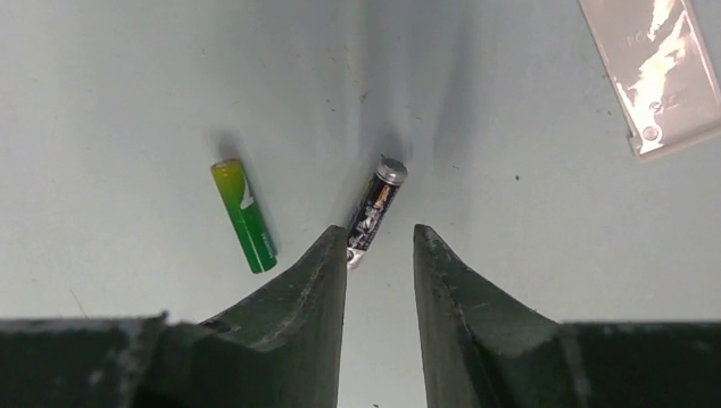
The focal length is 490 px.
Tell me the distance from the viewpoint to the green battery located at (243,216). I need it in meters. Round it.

0.18 meters.

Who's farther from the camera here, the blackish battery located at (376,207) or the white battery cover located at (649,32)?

The blackish battery.

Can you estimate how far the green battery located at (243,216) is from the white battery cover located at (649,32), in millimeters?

139 millimeters.

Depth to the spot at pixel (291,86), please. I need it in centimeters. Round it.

16 centimeters.

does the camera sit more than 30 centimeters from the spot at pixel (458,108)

No.

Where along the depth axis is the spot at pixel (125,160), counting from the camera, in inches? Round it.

8 inches.

